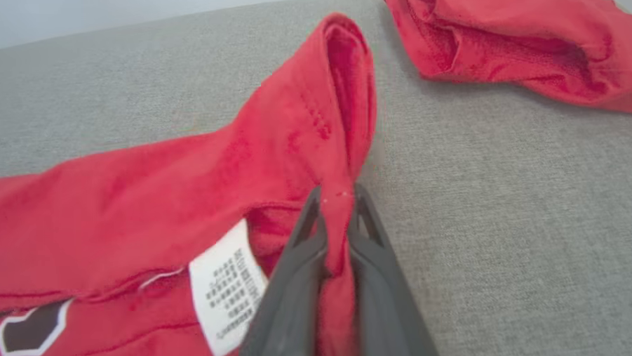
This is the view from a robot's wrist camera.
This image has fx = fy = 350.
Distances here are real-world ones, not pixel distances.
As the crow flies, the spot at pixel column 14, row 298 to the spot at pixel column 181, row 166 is 86 millimeters.
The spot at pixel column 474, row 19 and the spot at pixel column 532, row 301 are 136 millimeters apart.
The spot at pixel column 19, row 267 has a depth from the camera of 157 millimeters.
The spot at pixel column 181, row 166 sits 177 millimeters from the camera.
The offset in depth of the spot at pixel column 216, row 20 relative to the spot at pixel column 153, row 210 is 165 millimeters.
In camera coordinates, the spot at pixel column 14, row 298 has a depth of 150 millimeters.
